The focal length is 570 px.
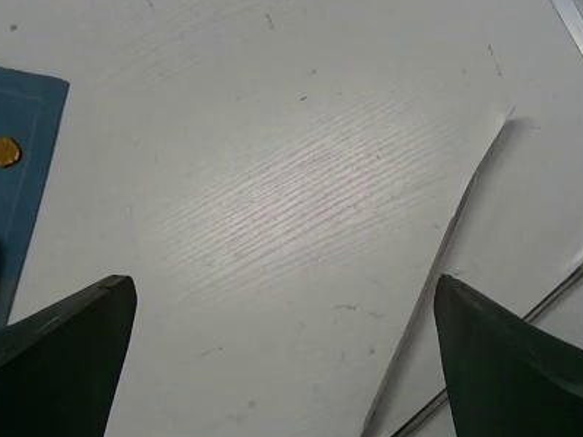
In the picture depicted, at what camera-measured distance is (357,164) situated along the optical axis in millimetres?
427

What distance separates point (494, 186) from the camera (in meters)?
0.405

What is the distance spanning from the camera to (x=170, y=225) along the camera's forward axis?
456mm

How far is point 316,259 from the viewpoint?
0.428m

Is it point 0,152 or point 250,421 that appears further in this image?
point 0,152

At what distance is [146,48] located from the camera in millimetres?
473

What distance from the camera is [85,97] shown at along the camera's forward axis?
48.1 centimetres

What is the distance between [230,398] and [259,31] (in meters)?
0.285

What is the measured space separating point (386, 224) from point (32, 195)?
11.58 inches

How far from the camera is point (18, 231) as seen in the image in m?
0.483

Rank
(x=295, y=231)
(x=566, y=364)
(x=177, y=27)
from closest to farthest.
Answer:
(x=566, y=364) → (x=295, y=231) → (x=177, y=27)

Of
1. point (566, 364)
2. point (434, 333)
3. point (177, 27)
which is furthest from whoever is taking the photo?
point (177, 27)

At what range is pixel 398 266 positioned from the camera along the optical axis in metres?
0.415

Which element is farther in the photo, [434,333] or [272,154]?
[272,154]

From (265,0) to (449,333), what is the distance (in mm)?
379

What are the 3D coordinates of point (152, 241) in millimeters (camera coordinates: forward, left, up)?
(458, 110, -19)

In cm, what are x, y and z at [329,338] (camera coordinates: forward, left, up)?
(42.1, -2.8, -8.8)

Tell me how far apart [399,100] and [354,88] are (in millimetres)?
35

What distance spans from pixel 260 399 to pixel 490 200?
0.732ft

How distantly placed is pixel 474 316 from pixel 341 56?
351 millimetres

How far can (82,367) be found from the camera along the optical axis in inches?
4.65

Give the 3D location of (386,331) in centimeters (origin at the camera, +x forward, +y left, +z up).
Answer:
(41.3, -6.9, -8.2)

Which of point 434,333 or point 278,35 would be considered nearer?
point 434,333
